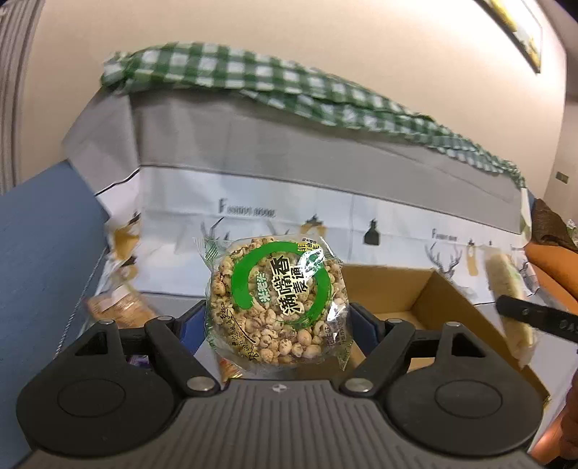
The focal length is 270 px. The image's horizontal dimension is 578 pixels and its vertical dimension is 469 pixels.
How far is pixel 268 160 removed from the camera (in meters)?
0.56

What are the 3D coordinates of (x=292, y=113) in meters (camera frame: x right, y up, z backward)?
(0.024, 0.279, -0.541)

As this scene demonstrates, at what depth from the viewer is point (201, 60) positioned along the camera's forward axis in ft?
1.48

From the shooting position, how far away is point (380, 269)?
1.349ft

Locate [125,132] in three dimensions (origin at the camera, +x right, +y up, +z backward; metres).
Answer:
(-0.293, 0.205, -0.416)

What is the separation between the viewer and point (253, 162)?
553mm

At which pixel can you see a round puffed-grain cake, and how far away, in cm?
(276, 303), 12.9 cm

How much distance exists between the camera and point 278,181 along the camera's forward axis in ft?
1.90

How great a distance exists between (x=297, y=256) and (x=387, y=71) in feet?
2.76

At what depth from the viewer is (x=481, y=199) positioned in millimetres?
805

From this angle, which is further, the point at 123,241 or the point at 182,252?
the point at 182,252

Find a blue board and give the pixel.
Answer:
(43, 245)

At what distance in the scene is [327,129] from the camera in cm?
57.6

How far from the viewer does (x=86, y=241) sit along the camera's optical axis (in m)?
0.32

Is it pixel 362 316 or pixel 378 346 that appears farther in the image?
pixel 362 316

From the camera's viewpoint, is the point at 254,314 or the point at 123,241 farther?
the point at 123,241

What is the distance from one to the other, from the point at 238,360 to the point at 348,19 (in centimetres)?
89.8

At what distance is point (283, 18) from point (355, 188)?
1.729 feet

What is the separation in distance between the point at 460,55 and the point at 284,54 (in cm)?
74.8
